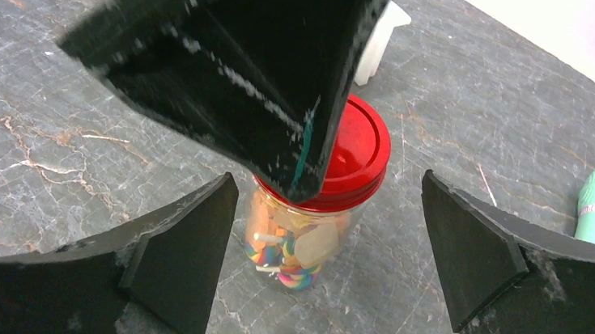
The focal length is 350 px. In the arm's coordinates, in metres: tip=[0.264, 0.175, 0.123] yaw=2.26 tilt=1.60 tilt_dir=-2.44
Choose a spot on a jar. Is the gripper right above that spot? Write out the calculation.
Jar: at (296, 233)
Going straight down, the gripper lands at: (291, 275)
Offset right in the picture ≈ -0.007 m
Offset up in the picture ≈ -0.008 m (measured parallel to the ground, though from here the point appears above the landing spot)
Picture right, in the arm's axes = (cos(yaw), sin(yaw)) = (cos(2.26), sin(2.26)) = (-0.636, 0.772)
Picture up, in the arm's axes = (-sin(yaw), cos(yaw)) = (-0.772, -0.636)
Move = offset right · picture right + offset up · picture up = -0.007 · (-0.636, 0.772) + (-0.008) · (-0.772, -0.636) = (0.011, 0.000) m
New position = tip + move = (0.264, 0.175) + (0.011, 0.000) = (0.275, 0.175) m
Distance to move = √(0.011² + 0.000²) = 0.011 m
Lined up (within 0.02 m)? 0.011 < 0.02, so yes
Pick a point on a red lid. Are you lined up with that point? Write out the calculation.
Red lid: at (360, 154)
Going straight down, the gripper lands at: (291, 275)
Offset right in the picture ≈ 0.012 m
Offset up in the picture ≈ 0.010 m
Picture right, in the arm's axes = (cos(yaw), sin(yaw)) = (cos(2.26), sin(2.26)) = (-0.636, 0.772)
Picture up, in the arm's axes = (-sin(yaw), cos(yaw)) = (-0.772, -0.636)
Move = offset right · picture right + offset up · picture up = 0.012 · (-0.636, 0.772) + 0.010 · (-0.772, -0.636) = (-0.015, 0.003) m
New position = tip + move = (0.264, 0.175) + (-0.015, 0.003) = (0.249, 0.178) m
Distance to move = √((-0.015)² + 0.003²) = 0.015 m
Lined up (within 0.02 m)? 0.015 < 0.02, so yes
